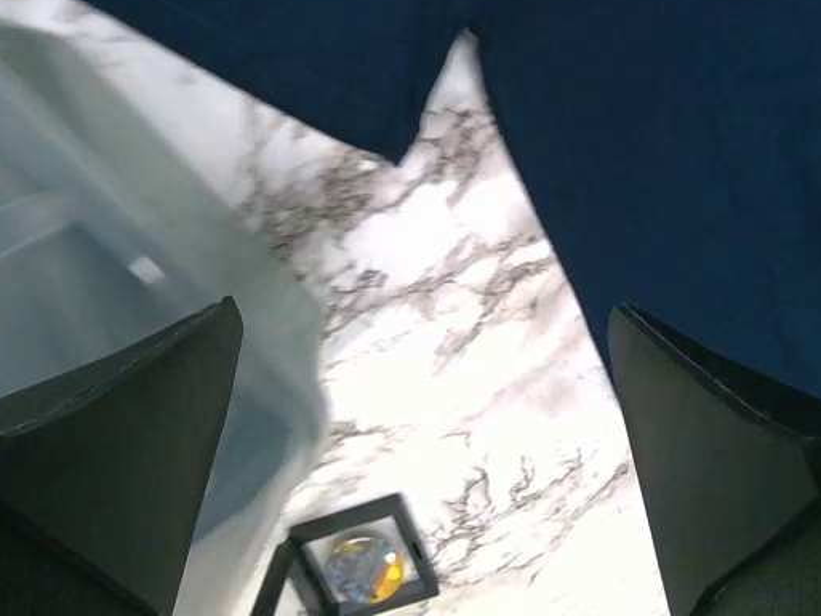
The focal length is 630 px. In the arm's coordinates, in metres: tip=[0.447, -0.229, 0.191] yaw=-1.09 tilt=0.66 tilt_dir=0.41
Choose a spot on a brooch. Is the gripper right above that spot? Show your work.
Brooch: at (354, 568)
Where the gripper would land: (419, 204)
Offset right in the image ≈ -0.039 m
Offset up in the image ≈ -0.211 m
Image right, in the arm's axes = (cos(yaw), sin(yaw)) = (cos(-1.09), sin(-1.09)) = (0.462, -0.887)
Image up, in the arm's axes = (-sin(yaw), cos(yaw)) = (0.887, 0.462)
Move = offset right × image right + offset up × image up = -0.039 × (0.462, -0.887) + (-0.211) × (0.887, 0.462) = (-0.205, -0.063) m
Goal = tip + move = (0.447, -0.229) + (-0.205, -0.063) = (0.242, -0.292) m
Length of the move = √((-0.205)² + (-0.063)²) = 0.214 m
Lined up (within 0.02 m)? 0.214 ≥ 0.02, so no
